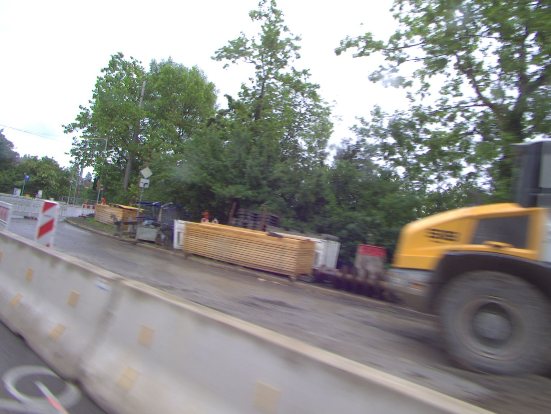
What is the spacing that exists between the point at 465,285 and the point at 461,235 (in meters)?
0.81

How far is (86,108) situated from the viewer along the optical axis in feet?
93.6

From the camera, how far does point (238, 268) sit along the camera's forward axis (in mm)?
10077

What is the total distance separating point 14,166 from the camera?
58805mm

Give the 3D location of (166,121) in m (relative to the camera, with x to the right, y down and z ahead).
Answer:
(-8.76, -6.64, 28.30)

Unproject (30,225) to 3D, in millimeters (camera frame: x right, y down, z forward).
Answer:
(-10542, 782, 15368)

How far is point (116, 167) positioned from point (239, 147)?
1870 centimetres

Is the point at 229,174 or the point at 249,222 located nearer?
the point at 249,222

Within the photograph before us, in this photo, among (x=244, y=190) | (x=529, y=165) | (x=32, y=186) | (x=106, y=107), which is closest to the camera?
(x=529, y=165)

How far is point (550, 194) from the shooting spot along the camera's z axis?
420cm

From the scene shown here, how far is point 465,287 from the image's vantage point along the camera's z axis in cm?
414

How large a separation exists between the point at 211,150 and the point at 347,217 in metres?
5.86

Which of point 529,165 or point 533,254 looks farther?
point 529,165

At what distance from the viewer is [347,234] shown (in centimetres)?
1228

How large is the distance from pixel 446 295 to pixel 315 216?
8.99m

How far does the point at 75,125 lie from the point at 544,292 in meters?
31.5

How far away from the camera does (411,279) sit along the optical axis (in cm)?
466

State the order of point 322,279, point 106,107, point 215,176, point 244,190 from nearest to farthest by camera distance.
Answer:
point 322,279 → point 244,190 → point 215,176 → point 106,107

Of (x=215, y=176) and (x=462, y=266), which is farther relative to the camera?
(x=215, y=176)

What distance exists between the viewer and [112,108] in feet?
71.4

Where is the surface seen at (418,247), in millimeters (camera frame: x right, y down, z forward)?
(2158, 589, 4999)

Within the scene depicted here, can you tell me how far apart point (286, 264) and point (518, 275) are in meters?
5.97

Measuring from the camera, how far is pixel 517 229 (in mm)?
4465
